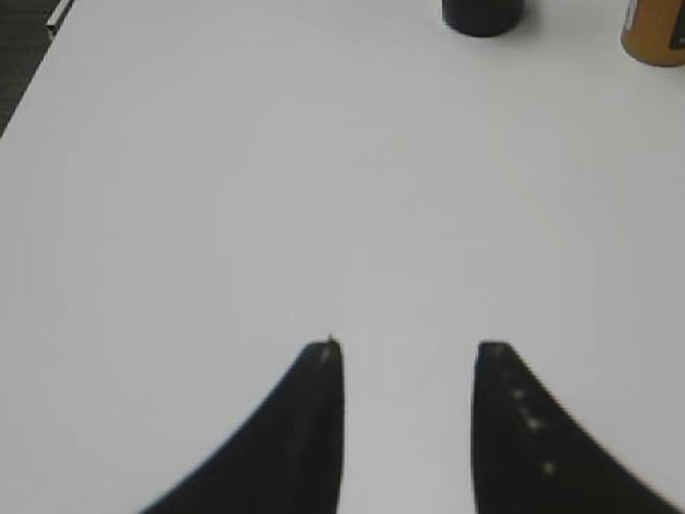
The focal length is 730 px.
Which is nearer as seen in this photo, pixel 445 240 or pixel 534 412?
pixel 534 412

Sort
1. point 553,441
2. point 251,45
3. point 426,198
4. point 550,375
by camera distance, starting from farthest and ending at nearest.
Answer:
point 251,45
point 426,198
point 550,375
point 553,441

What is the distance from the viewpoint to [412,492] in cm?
34.2

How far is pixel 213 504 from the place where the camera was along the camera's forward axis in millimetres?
76

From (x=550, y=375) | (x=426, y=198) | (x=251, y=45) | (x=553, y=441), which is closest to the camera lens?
(x=553, y=441)

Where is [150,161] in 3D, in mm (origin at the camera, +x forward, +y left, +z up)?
(492, 126, 64)

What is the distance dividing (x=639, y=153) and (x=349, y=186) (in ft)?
0.587

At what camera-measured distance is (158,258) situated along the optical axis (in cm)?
44.2

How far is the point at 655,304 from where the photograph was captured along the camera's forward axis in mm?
377

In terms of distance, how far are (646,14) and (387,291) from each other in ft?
0.832

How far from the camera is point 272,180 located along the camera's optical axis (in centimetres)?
46.6

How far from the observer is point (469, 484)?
340mm

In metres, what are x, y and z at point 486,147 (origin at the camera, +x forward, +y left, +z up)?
(0.458, -0.091, 0.069)

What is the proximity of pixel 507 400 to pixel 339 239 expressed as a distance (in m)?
0.337

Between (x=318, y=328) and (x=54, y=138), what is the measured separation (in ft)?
0.817

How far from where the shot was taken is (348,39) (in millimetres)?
540

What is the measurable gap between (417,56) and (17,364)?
1.049 ft

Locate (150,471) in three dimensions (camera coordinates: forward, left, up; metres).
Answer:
(0.367, 0.090, -0.101)

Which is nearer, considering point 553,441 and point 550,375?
point 553,441

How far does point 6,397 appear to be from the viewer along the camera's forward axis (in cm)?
40.1

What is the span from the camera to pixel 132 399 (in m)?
0.390

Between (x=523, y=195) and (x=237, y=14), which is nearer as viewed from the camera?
(x=523, y=195)

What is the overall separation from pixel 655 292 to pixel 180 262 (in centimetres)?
26.5
